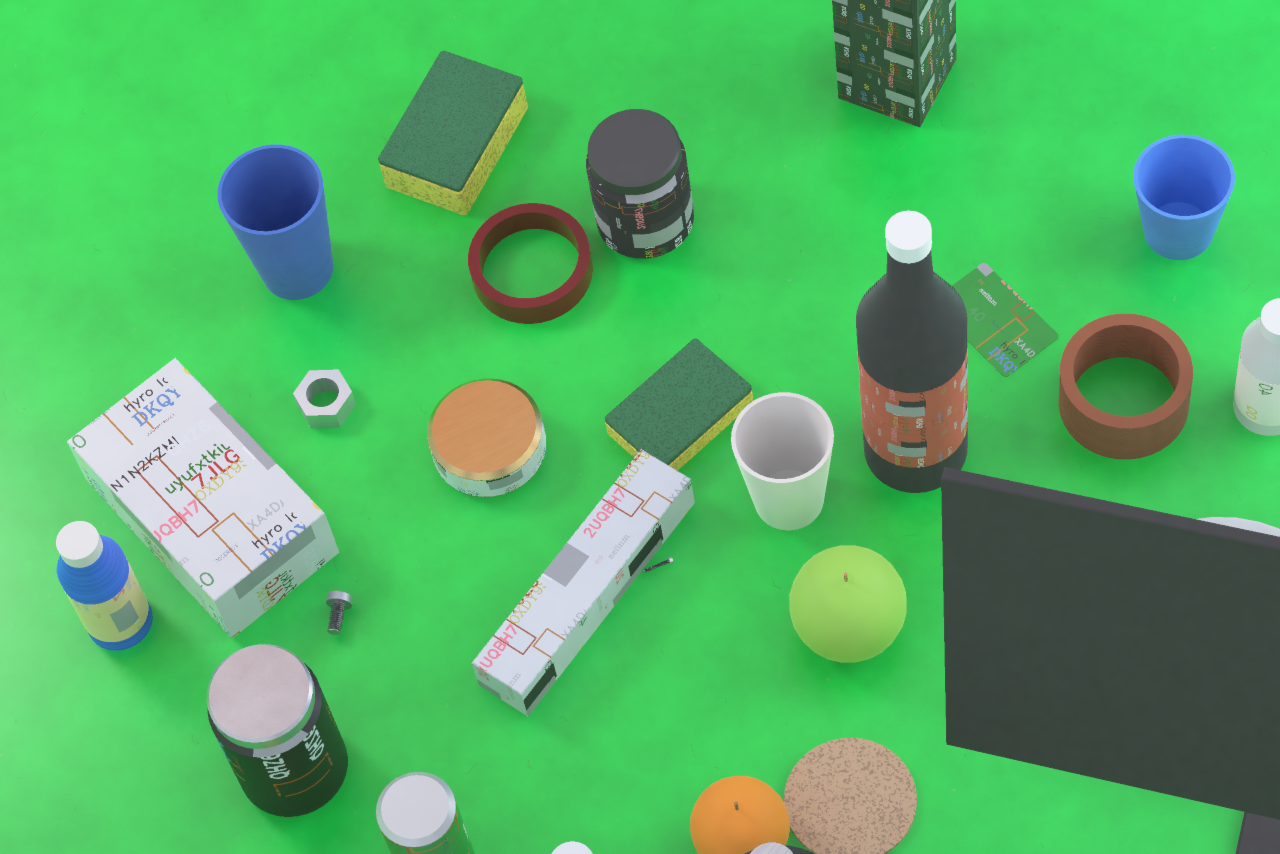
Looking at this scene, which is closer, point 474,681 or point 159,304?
point 474,681

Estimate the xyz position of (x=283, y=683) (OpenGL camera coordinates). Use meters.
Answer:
(-0.240, -0.173, -2.236)

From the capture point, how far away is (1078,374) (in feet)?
8.00

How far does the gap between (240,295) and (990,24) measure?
2.041 ft

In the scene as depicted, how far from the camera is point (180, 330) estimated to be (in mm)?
2534

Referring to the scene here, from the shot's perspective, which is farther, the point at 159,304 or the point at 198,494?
the point at 159,304

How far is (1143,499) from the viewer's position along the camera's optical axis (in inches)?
94.23

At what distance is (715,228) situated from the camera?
99.81 inches

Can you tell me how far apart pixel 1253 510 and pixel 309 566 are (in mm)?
682

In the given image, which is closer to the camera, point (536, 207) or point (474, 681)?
point (474, 681)

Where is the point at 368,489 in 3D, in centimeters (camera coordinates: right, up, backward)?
(-20.1, -4.6, -245.4)

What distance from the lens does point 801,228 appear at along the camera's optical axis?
2.53 meters

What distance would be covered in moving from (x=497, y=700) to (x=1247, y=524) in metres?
0.55

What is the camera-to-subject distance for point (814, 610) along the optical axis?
2.30 metres

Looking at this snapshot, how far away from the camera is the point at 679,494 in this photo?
2387mm

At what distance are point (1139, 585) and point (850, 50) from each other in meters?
0.74

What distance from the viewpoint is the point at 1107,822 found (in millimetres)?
2279
